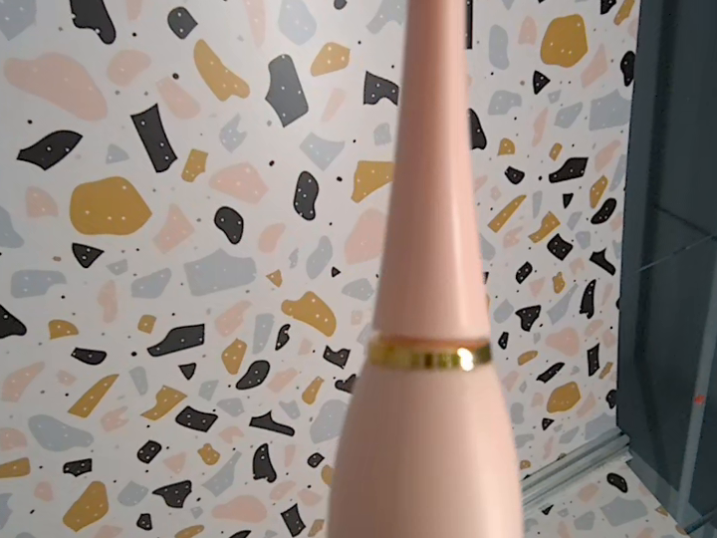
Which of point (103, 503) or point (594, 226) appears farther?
point (594, 226)

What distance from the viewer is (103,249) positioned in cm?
62.9

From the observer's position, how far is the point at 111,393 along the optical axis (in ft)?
2.26

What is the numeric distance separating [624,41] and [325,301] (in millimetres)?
453

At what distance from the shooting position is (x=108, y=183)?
610mm

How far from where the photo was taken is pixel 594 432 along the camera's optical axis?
1094 millimetres

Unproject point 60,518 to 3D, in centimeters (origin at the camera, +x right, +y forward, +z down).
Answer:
(-31.8, 72.2, 25.4)

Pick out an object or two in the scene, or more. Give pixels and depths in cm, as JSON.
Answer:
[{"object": "handle", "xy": [421, 518], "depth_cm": 6.7}]

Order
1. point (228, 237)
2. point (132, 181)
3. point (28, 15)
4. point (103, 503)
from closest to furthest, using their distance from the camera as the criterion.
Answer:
point (28, 15) → point (132, 181) → point (228, 237) → point (103, 503)

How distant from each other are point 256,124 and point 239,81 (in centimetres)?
3.9

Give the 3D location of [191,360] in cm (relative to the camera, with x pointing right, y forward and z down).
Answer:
(-17.5, 71.6, 9.4)

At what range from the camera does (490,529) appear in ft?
0.22

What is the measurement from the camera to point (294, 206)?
2.278 feet

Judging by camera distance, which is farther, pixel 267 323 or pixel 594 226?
pixel 594 226

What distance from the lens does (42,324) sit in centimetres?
63.4

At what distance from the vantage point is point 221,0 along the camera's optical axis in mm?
589

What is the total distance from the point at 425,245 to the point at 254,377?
2.322 ft

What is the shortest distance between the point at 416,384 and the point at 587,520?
1.11 meters
